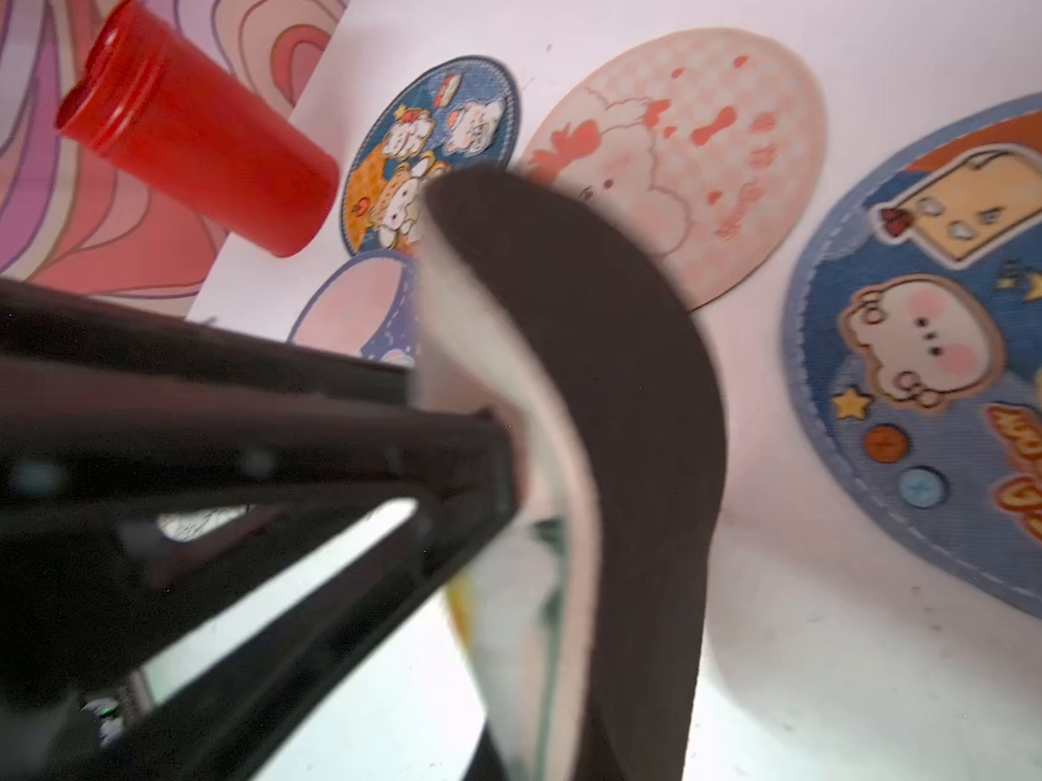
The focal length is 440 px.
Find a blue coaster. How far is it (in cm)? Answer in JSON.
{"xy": [994, 322], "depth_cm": 16.3}
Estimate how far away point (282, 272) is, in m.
0.411
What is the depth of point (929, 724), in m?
0.143
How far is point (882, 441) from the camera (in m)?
0.168
